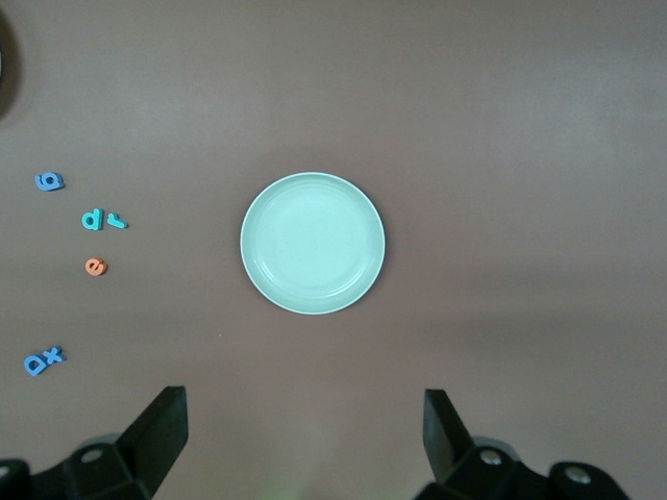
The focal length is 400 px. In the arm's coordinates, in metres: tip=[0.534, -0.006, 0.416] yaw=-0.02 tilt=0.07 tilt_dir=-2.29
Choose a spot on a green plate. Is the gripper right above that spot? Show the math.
Green plate: pixel (312, 243)
Spot straight below the gripper: (338, 245)
Offset right in the picture ≈ -0.037 m
Offset up in the picture ≈ 0.003 m
Picture right, in the arm's axes = (cos(yaw), sin(yaw)) = (cos(-0.02), sin(-0.02)) = (1.000, -0.020)
Picture up, in the arm's axes = (-sin(yaw), cos(yaw)) = (0.020, 1.000)
Move = offset right * picture right + offset up * picture up = -0.037 * (1.000, -0.020) + 0.003 * (0.020, 1.000) = (-0.037, 0.004) m
Target = tip + move = (0.534, -0.006) + (-0.037, 0.004) = (0.497, -0.002) m
Distance to move = sqrt((-0.037)^2 + 0.004^2) = 0.037 m
Lined up (within 0.02 m)? 0.037 >= 0.02, so no
